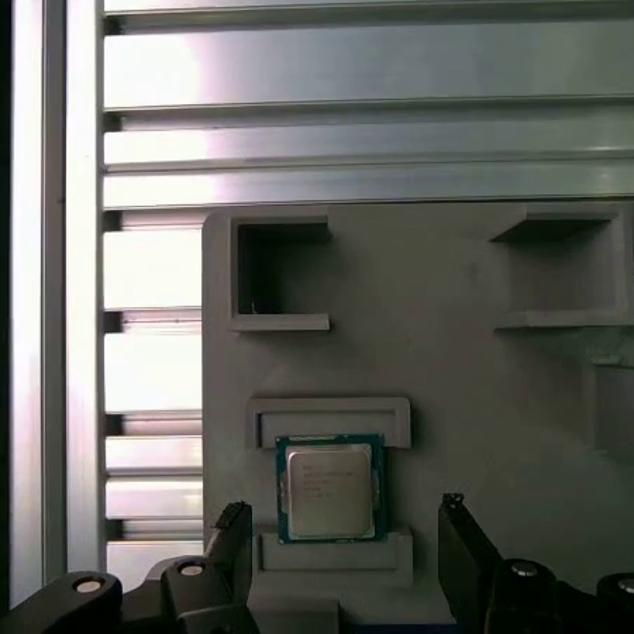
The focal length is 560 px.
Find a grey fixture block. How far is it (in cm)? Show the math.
Location: (296, 416)
Edge pixels: (248, 423), (410, 422)
Size in pixels = √((410 − 248)² + (423 − 422)²) = 162 px
True size ≈ 5.7 cm
Distance from the camera = focal length × true size / size in pixels = 560 × 5.7 / 162 = 19.7 cm
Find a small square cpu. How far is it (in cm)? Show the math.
Location: (331, 492)
Edge pixels: (278, 489), (384, 487)
Size in pixels = √((384 − 278)² + (489 − 487)²) = 106 px
True size ≈ 3.7 cm
Distance from the camera = focal length × true size / size in pixels = 560 × 3.7 / 106 = 19.5 cm
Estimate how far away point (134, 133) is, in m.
0.222
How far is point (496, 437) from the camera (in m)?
0.205
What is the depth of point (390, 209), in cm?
21.1
